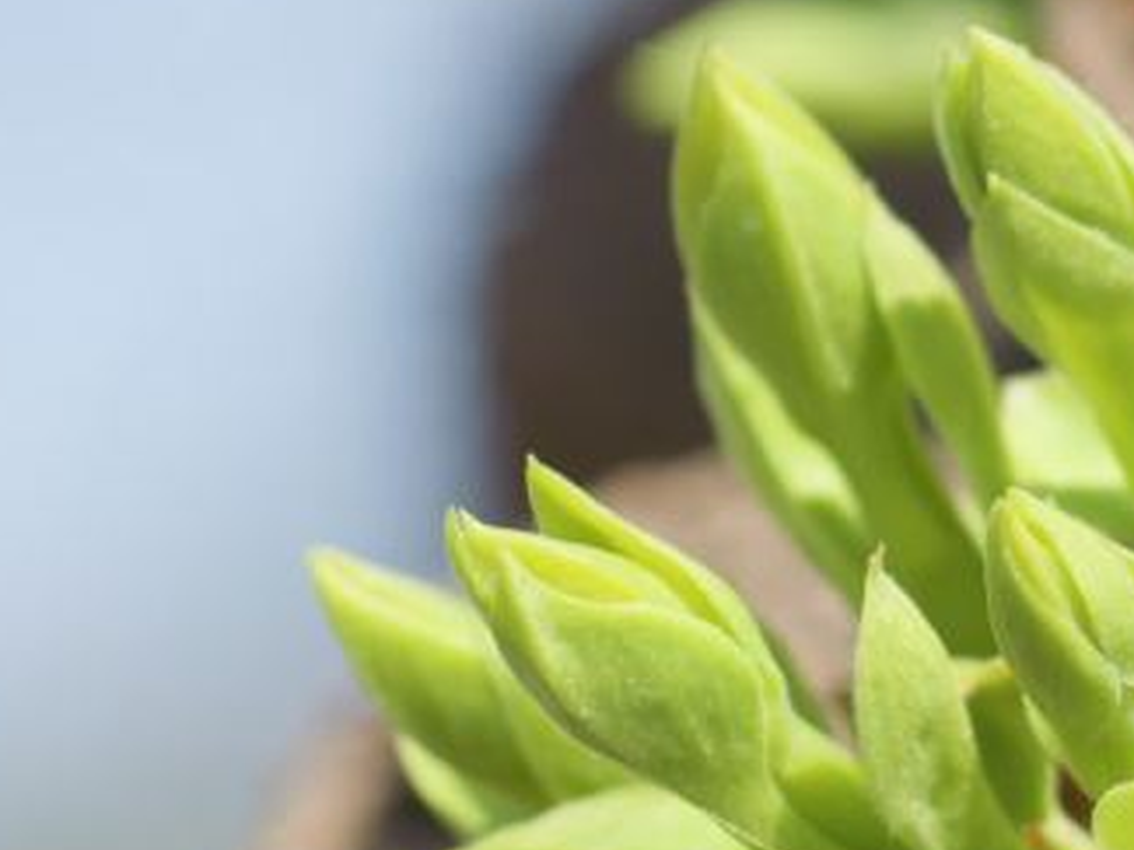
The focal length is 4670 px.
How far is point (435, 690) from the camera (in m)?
0.13
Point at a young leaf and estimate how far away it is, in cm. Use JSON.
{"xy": [817, 323], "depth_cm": 13.3}
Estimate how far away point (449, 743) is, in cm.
13.5
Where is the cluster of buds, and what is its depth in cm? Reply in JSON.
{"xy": [925, 827], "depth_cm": 12.5}
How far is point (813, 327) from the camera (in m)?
0.13
